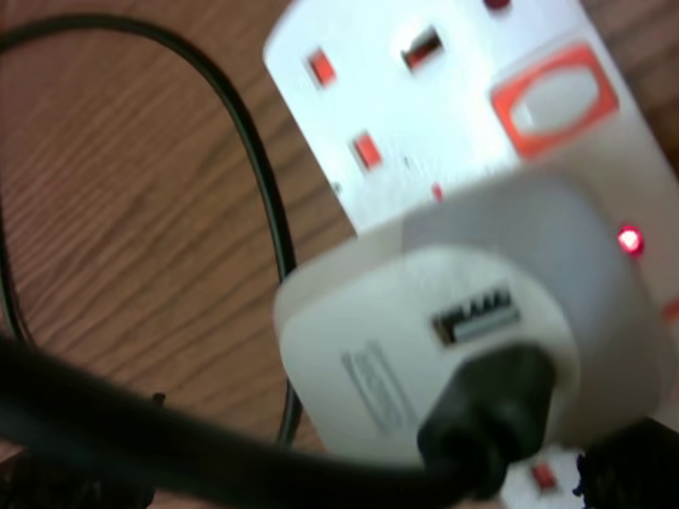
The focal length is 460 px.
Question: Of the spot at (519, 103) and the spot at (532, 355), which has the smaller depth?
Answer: the spot at (532, 355)

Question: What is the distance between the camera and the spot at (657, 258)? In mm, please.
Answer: about 85 millimetres

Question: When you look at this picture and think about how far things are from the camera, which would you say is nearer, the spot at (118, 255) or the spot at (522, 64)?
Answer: the spot at (522, 64)

